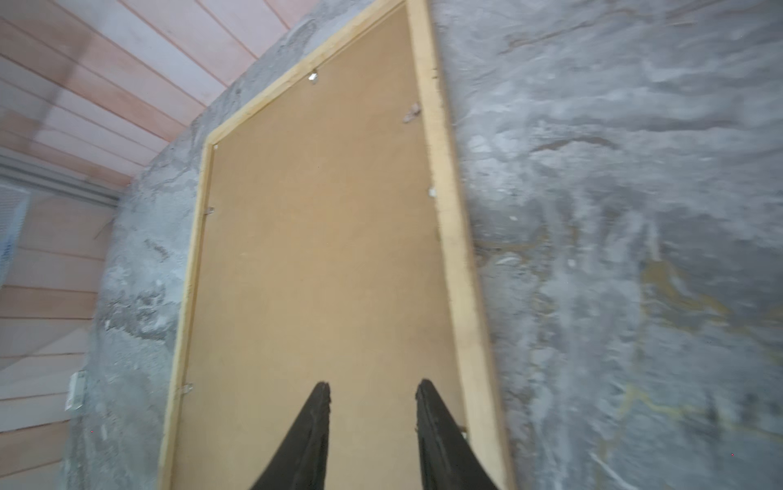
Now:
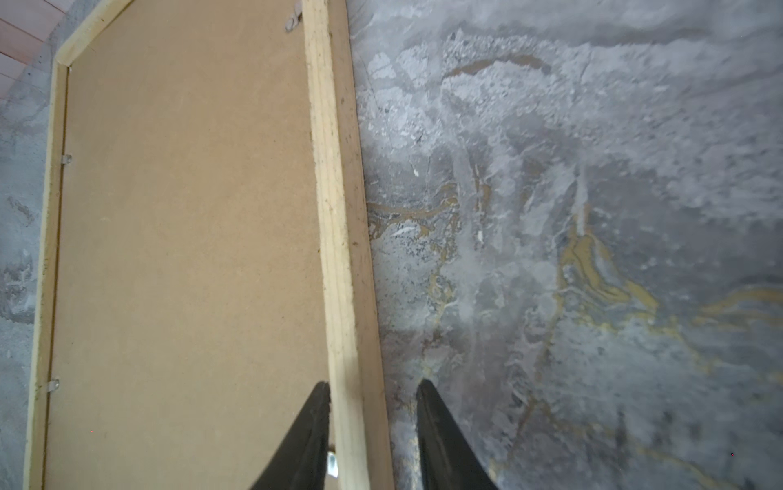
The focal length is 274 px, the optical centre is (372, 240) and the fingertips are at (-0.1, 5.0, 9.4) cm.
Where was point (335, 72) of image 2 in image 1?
[451, 150]
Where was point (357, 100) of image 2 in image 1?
[459, 167]
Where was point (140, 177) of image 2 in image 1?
[278, 224]
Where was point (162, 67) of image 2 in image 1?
[299, 146]
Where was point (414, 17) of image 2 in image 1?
[504, 111]
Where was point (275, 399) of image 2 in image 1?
[402, 393]
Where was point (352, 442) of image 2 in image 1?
[484, 425]
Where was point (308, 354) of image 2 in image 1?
[433, 354]
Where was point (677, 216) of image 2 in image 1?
[733, 246]
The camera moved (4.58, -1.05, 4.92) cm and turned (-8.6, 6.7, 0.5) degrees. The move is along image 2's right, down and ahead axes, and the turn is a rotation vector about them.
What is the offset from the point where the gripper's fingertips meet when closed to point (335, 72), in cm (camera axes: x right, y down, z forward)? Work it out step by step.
Same point in image 1: (451, 150)
Lens distortion: small
Without the rotation = (451, 150) rotated by (8.6, -6.7, -0.5) degrees = (420, 104)
Parallax in x = 420 - 335 = 85 px
Pixels from centre = 420 - 372 = 48 px
Depth = (focal length × move right - pixels from centre × move ahead) / parallax = (274 × 4.58 - 48 × 4.92) / 85 = (1254.92 - 236.16) / 85 = 1018.76 / 85 = 12.0 cm
Right of the camera ≈ -1.6 cm
Down from the camera ≈ -6.9 cm
From the fingertips = (right, down, depth) - fingertips = (-1.6, -6.9, 12.0) - (-0.1, 5.0, 9.4) = (-1.5, -11.9, 2.6) cm
Between the fingers? no
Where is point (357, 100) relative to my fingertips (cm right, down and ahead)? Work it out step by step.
Same point in image 1: (459, 167)
Lens distortion: small
Without the rotation = (459, 167) rotated by (8.6, -6.7, -0.5) degrees = (428, 123)
Parallax in x = 428 - 357 = 71 px
Pixels from centre = 428 - 372 = 56 px
Depth = (focal length × move right - pixels from centre × move ahead) / parallax = (274 × 4.58 - 56 × 4.92) / 71 = (1254.92 - 275.52) / 71 = 979.4 / 71 = 13.8 cm
Right of the camera ≈ -0.8 cm
Down from the camera ≈ -6.6 cm
From the fingertips = (right, down, depth) - fingertips = (-0.8, -6.6, 13.8) - (-0.1, 5.0, 9.4) = (-0.7, -11.6, 4.4) cm
Between the fingers? no
